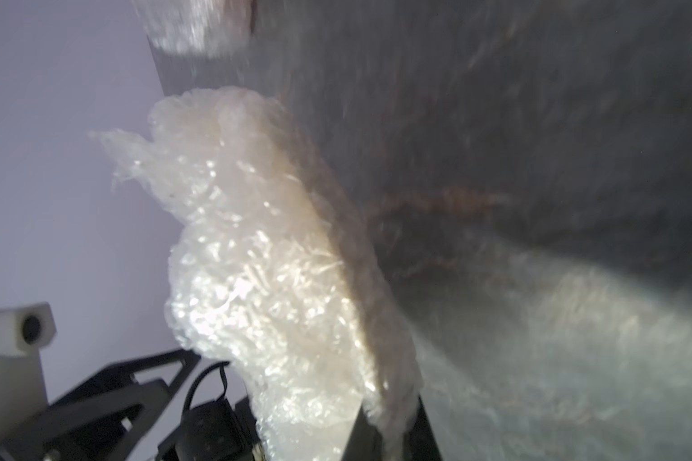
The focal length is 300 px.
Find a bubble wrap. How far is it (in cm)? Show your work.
Pixel: (193, 6)
Edge pixels: (137, 13), (251, 13)
Apparent span = 251 - 137 = 114 px
True span: about 7.1 cm
Distance from the camera = focal length * true span / apparent span = 300 * 7.1 / 114 = 18.7 cm
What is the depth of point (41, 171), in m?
0.439
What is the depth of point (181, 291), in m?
0.097
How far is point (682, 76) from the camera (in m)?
0.075
